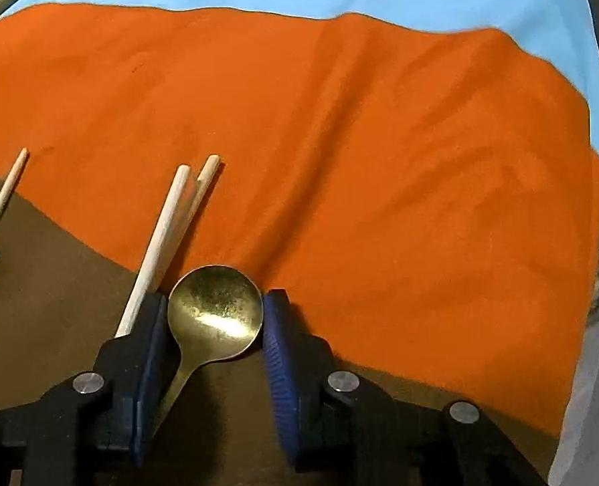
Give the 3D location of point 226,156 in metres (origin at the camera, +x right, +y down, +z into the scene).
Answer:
(-0.028, -0.034, 0.156)

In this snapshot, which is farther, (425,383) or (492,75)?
(492,75)

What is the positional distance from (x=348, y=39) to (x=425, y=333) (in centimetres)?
13.6

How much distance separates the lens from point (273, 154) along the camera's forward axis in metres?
0.154

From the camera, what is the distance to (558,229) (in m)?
0.130

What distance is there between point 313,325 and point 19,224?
0.439ft

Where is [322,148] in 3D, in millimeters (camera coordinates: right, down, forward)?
(9, -35, 152)

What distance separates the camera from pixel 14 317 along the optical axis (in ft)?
0.416

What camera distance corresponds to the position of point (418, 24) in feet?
0.576

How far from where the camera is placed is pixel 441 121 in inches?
5.85

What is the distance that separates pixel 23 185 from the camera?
0.164m

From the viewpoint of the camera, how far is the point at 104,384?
2.93 inches

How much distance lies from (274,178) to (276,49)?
7.8 centimetres

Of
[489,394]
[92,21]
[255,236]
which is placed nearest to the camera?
[489,394]

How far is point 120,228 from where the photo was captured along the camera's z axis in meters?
0.145

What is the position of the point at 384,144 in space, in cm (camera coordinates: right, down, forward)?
(3.3, -3.6, 14.9)

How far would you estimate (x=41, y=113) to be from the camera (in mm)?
191

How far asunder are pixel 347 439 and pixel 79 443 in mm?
50

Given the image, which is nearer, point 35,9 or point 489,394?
point 489,394

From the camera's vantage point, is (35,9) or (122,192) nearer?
(122,192)

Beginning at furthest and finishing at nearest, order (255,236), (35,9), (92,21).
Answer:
(35,9), (92,21), (255,236)

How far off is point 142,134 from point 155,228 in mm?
53

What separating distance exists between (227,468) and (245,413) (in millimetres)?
17
